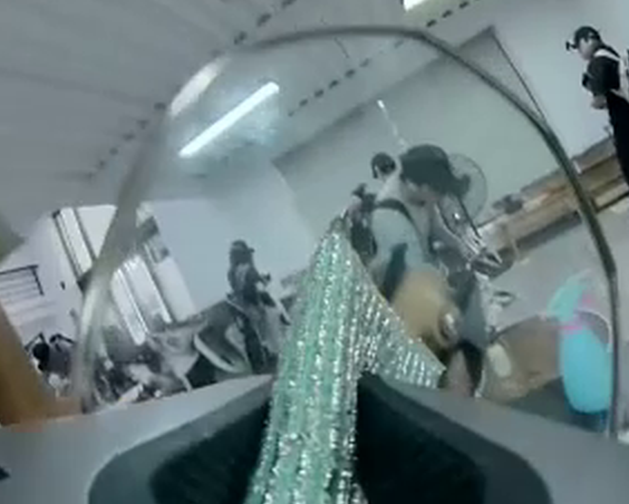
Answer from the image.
Q1. Along the viewing direction, how far away is the surface at (23, 126)?
A1. 1.99 meters from the camera.

Q2. Pick the nearer of the surface at (199, 61) and the surface at (139, 126).
A2. It looks like the surface at (199, 61) is nearer.

Q3. distance camera the surface at (81, 163)
A3. The camera is 2.95 meters from the surface at (81, 163).

Q4. Any idea how far the surface at (139, 126) is from the surface at (119, 65)?
A4. I get 0.91 meters.

Q5. Report the point-to-point distance between the surface at (199, 61) and the surface at (23, 126).
A5. Just about 1.48 meters.

Q6. Give the depth of the surface at (244, 36) relative to the camera.
A6. About 2.38 meters.

Q7. how far is it the surface at (215, 5) to the surface at (244, 36)
A7. Roughly 0.49 meters in a straight line.

Q8. Given 4 meters, is the surface at (119, 65) nearer the camera than that?
A8. Yes

